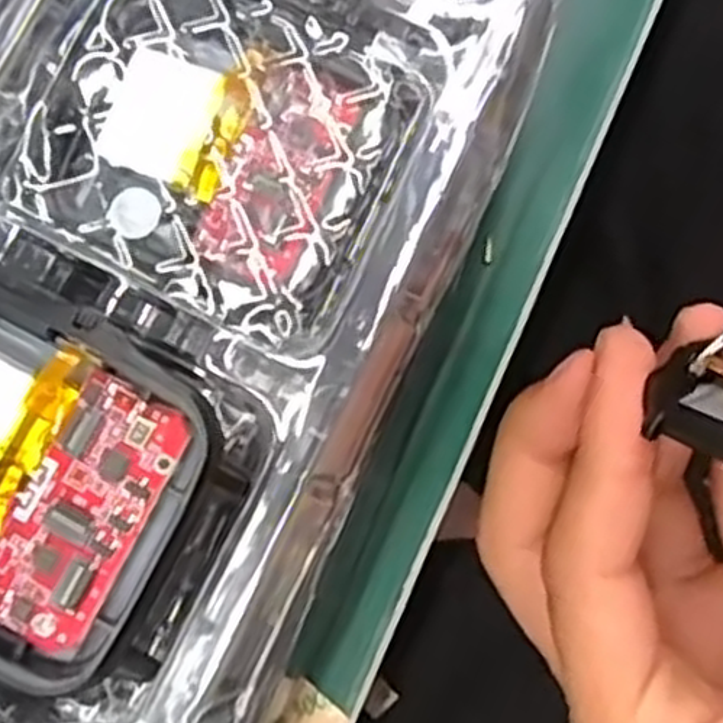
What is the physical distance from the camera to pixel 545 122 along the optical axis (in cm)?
22.6

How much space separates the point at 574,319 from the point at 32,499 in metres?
0.53

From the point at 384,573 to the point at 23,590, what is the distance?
11.7cm

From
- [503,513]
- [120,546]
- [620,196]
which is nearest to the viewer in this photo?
[120,546]

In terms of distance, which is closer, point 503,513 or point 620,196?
point 503,513

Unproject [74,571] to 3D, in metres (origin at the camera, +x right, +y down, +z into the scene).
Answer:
(-0.033, 0.024, 0.115)

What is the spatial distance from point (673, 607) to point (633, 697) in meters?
0.04

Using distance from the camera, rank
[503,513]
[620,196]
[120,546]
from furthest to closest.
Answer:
1. [620,196]
2. [503,513]
3. [120,546]

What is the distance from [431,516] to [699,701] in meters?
0.07

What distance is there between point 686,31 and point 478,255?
1.250ft

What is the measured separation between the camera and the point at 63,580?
0.12 meters

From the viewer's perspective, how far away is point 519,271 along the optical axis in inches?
9.00

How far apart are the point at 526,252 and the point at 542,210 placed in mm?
11

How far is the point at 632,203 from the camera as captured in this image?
56.0 centimetres

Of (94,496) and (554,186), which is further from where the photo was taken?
(554,186)

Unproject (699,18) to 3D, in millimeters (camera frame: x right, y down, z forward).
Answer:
(190, -194, 532)

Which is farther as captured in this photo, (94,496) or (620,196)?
(620,196)

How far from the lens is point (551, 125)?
22.6 centimetres

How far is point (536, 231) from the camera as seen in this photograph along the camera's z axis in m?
0.23

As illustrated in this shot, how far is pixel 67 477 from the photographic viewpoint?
0.385 feet

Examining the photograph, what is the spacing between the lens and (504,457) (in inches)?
8.40

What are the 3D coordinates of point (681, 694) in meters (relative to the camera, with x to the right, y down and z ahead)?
(0.058, 0.060, 0.187)

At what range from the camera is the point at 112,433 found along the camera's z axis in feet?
0.39
